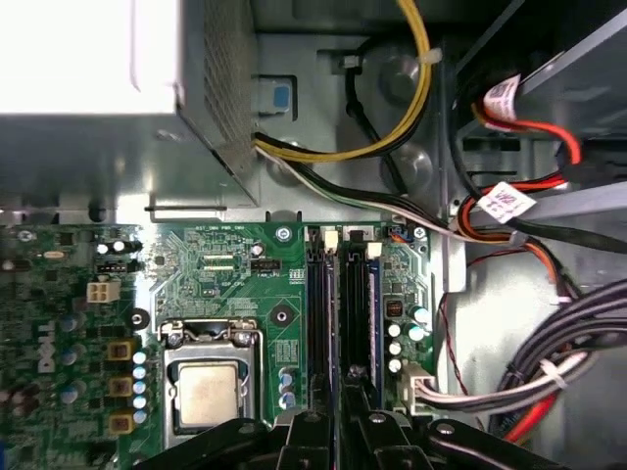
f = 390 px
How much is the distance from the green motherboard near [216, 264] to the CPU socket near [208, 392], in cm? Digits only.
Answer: 6.5
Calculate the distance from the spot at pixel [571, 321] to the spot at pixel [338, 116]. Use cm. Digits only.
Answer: 15.1
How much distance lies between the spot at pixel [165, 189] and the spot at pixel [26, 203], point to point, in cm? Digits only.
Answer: 8.2
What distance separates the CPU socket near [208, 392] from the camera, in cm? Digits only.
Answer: 19.6
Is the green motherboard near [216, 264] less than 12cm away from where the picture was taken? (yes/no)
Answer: No.
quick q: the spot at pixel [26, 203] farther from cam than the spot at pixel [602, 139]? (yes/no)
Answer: No.
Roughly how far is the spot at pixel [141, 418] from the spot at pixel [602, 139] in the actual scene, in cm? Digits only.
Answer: 29.2
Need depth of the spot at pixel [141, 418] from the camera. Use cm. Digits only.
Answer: 19.2
